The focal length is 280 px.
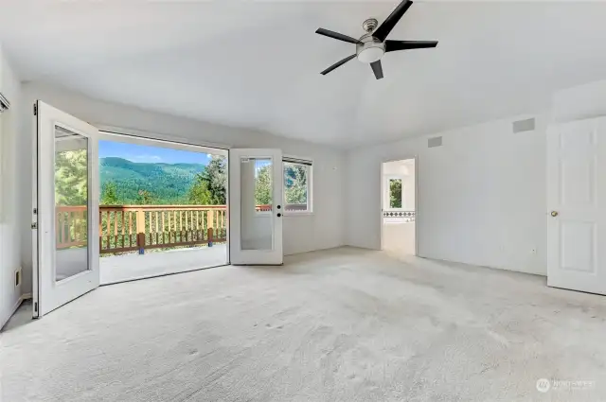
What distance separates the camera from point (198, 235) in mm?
6980

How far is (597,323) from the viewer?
7.91 feet

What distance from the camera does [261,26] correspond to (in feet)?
8.96

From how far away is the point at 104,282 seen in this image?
3785 mm

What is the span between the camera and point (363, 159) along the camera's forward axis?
6.63 metres

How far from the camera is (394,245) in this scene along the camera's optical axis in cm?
669

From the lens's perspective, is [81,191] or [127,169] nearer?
[81,191]

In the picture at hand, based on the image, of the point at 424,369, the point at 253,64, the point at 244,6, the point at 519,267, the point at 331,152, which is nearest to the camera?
the point at 424,369

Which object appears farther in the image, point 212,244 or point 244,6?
point 212,244

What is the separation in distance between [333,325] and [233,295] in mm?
1340

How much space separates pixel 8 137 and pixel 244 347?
3112mm

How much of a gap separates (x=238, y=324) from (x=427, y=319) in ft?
5.52

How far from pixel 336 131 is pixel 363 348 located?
14.0 feet

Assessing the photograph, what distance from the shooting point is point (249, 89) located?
3.80 metres

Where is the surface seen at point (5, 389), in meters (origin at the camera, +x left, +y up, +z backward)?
(1.67, -1.06, -1.58)

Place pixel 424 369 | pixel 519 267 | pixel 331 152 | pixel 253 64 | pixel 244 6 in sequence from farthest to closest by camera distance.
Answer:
pixel 331 152 > pixel 519 267 > pixel 253 64 > pixel 244 6 > pixel 424 369

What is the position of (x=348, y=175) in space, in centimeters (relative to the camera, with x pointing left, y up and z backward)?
(-114, 63, -697)

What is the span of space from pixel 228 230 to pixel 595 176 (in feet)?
16.3

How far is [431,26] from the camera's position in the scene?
2.86m

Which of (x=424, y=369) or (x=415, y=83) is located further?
(x=415, y=83)

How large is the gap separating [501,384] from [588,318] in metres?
1.68

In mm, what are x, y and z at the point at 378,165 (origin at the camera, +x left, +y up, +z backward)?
(-1688, 807, -6301)

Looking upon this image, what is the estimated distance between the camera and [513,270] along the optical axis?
4.34 m
